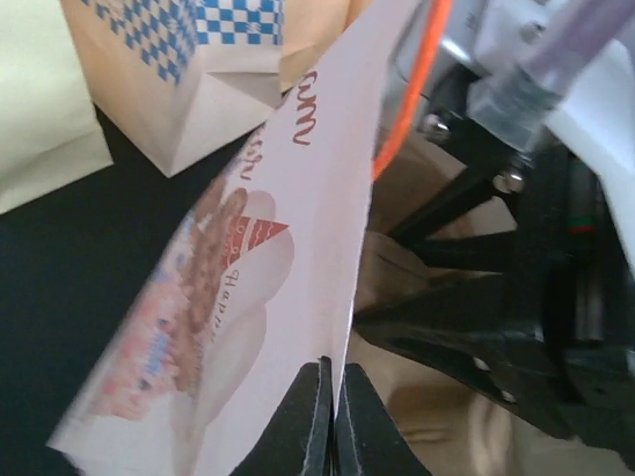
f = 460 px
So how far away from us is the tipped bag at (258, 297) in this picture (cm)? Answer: 14.0 cm
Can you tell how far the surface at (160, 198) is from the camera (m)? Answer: 0.431 m
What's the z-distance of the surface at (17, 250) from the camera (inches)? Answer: 15.1 in
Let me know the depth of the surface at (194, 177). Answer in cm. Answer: 45.0 cm
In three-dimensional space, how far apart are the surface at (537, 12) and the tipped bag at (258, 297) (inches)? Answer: 4.1 in
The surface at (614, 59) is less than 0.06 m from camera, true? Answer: no
